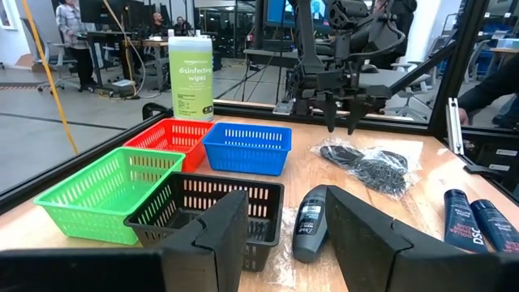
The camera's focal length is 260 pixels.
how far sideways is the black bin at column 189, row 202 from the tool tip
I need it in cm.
11.3 centimeters to the left.
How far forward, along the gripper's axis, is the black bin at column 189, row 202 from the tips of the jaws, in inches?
8.8 inches.
